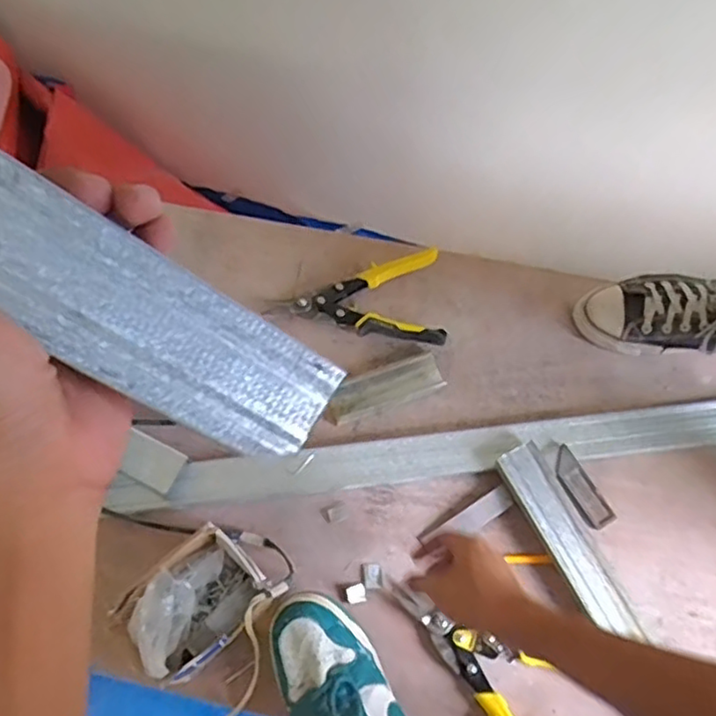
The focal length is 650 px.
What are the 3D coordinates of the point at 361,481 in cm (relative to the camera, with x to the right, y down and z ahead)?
(0.4, 14.6, 76.5)

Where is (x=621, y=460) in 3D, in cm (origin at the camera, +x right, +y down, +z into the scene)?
(31.2, 12.1, 76.5)

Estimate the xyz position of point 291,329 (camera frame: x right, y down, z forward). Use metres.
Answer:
(-0.087, -0.037, 0.842)

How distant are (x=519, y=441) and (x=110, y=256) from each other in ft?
2.06

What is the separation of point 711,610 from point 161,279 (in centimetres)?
72.5

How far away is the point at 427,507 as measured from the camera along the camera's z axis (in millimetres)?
760

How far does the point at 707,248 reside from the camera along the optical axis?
4.770ft

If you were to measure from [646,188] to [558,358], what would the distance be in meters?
0.70

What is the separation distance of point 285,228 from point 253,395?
0.70m

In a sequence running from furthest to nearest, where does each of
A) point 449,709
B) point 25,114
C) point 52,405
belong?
point 25,114 → point 449,709 → point 52,405

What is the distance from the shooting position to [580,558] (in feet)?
2.30

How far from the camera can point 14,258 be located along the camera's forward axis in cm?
21.0

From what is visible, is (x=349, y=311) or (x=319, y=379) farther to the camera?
(x=349, y=311)

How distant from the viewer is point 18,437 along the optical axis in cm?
20.0

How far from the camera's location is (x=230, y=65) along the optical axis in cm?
142.6

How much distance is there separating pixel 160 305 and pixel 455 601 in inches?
15.78

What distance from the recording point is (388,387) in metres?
0.81

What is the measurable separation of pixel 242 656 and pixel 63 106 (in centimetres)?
120.7

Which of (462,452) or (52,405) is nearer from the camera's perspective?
(52,405)

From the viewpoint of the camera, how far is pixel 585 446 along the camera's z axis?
2.531 feet

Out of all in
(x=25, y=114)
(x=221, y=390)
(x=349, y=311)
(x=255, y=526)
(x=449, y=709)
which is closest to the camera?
(x=221, y=390)

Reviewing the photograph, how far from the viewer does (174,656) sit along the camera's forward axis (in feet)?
2.10

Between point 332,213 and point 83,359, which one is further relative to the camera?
point 332,213
